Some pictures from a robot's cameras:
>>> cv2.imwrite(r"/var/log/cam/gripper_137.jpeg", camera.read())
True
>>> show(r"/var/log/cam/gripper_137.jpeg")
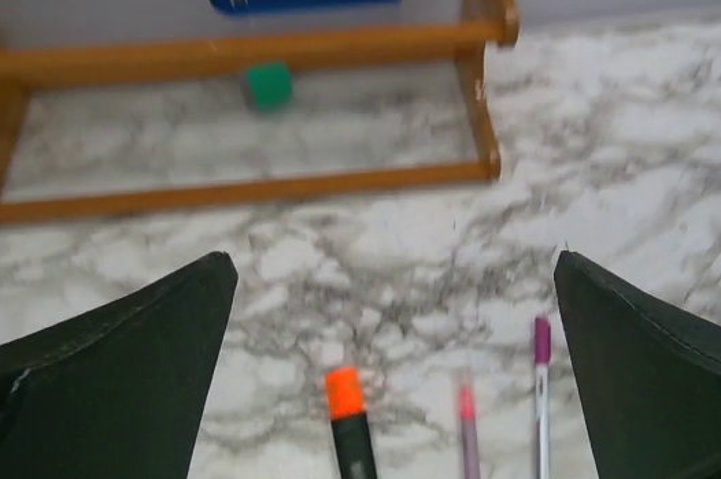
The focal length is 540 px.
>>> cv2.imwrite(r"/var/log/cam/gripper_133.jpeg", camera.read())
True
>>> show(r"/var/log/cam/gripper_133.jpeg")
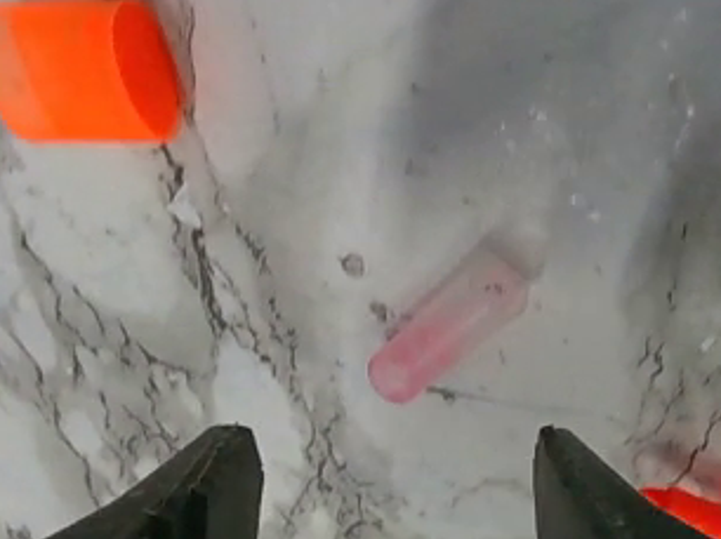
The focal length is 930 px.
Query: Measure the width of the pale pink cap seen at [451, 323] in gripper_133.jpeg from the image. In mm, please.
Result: 16 millimetres
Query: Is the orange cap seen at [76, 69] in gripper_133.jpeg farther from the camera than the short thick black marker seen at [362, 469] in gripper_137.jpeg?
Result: No
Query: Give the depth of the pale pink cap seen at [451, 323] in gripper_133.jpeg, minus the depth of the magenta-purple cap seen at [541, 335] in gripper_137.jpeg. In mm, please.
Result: -265 millimetres
